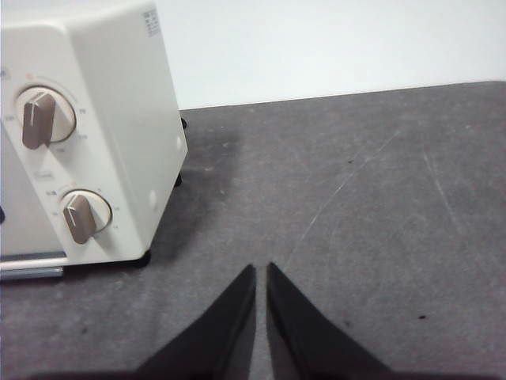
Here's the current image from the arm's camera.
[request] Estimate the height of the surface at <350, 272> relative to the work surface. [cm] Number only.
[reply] 0.0
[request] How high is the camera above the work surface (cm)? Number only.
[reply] 21.6
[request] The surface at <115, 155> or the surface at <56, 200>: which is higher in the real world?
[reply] surface at <115, 155>
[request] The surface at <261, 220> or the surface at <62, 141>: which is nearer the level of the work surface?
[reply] surface at <261, 220>
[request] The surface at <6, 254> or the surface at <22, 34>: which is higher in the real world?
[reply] surface at <22, 34>
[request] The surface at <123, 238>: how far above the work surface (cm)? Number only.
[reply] 5.0
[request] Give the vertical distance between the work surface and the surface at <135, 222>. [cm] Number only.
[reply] 6.2
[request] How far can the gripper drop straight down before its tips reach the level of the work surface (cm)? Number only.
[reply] 12.8
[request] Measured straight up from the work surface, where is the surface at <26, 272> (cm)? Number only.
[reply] 2.2
